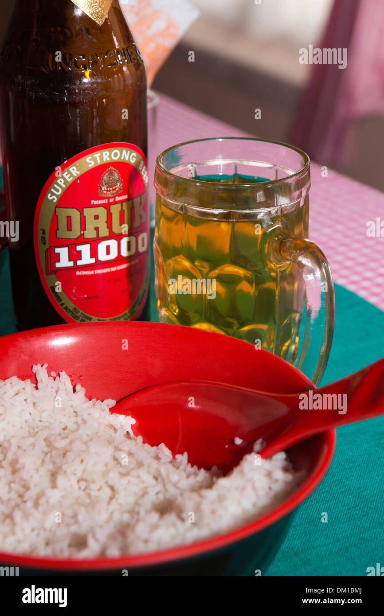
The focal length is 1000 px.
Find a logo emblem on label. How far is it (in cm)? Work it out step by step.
Location: (96, 235)
Opposite edges: (89, 320), (103, 145)
Apparent span = √((103 - 89)² + (320 - 145)²) = 176 px
Actual span ≈ 8.9 cm
Depth = focal length × actual span / apparent span = 1000 × 8.9 / 176 = 50.6 cm
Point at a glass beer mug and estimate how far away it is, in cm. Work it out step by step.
Location: (243, 249)
Opposite edges: (191, 142), (315, 384)
Apparent span = √((315 - 191)² + (384 - 142)²) = 272 px
Actual span ≈ 13.4 cm
Depth = focal length × actual span / apparent span = 1000 × 13.4 / 272 = 49.3 cm
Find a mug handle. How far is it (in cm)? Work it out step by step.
Location: (312, 298)
Opposite edges: (300, 237), (316, 386)
Apparent span = √((316 - 300)² + (386 - 237)²) = 150 px
Actual span ≈ 7.1 cm
Depth = focal length × actual span / apparent span = 1000 × 7.1 / 150 = 47.3 cm
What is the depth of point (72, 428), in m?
0.447
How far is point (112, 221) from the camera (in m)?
0.503
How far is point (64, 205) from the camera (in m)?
0.492
